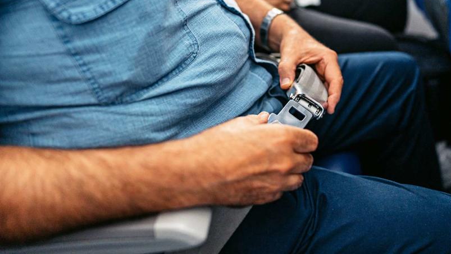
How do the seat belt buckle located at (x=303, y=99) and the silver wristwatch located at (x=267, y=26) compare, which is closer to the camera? The seat belt buckle.
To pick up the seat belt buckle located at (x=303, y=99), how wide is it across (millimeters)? ~54 mm.
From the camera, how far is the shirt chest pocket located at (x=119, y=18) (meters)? ~0.840 m.
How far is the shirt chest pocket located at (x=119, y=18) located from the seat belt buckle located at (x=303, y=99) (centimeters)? ~25.1 cm.
